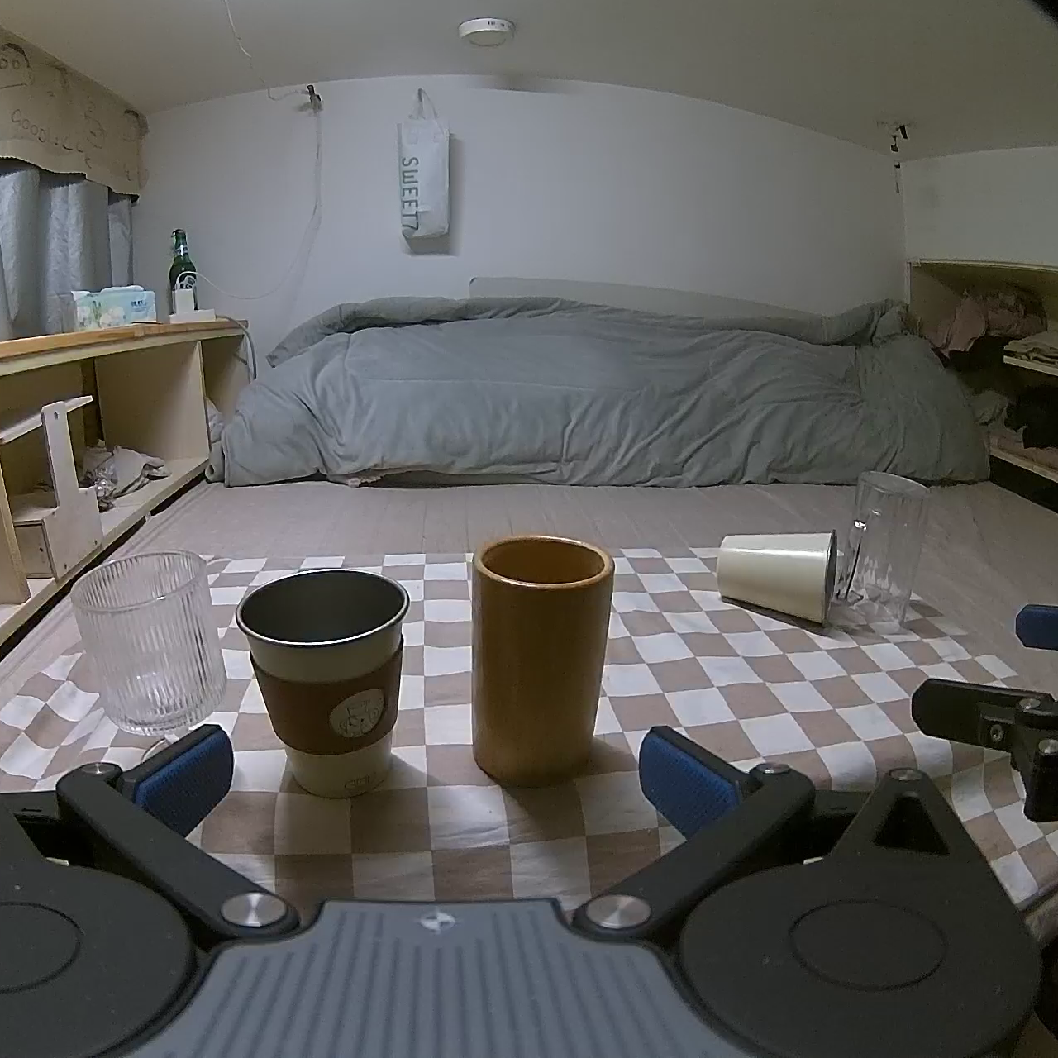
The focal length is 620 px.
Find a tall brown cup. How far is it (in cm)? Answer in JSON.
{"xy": [540, 658], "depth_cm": 29.1}
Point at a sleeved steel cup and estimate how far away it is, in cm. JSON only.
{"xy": [325, 678], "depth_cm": 27.5}
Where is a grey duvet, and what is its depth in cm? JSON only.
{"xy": [602, 396], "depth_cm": 116.9}
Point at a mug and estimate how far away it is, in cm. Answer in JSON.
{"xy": [884, 546], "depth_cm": 43.2}
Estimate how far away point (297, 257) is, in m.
1.349
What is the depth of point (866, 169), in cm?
120.5
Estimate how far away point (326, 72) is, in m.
1.089
